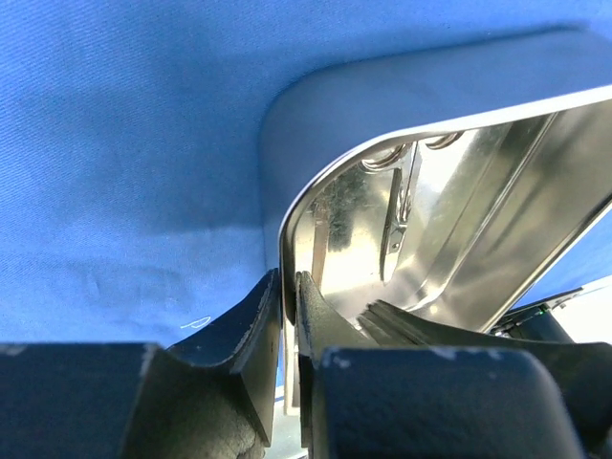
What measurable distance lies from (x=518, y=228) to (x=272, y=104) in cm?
15.8

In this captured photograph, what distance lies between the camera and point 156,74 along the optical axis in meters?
0.098

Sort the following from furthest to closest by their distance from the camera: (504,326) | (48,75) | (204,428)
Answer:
(504,326) > (48,75) > (204,428)

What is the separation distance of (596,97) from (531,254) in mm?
119

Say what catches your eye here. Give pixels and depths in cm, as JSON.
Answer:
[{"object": "tray", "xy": [497, 191], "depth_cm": 20.1}]

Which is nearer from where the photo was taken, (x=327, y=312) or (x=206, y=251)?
(x=327, y=312)

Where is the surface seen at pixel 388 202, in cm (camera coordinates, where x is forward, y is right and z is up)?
(17.6, 4.0, 1.5)

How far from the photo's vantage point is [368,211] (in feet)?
0.579

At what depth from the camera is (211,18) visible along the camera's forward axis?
0.092 meters

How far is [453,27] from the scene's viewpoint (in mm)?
121

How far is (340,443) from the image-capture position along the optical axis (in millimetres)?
29

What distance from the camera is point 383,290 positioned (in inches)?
9.84

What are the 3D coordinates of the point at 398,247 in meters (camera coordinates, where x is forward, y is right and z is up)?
(0.215, 0.054, -0.008)

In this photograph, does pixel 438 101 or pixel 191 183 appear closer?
pixel 438 101

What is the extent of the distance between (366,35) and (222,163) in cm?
6.1

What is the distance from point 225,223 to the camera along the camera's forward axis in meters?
0.151

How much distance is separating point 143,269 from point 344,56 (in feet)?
0.362

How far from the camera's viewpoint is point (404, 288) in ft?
0.846
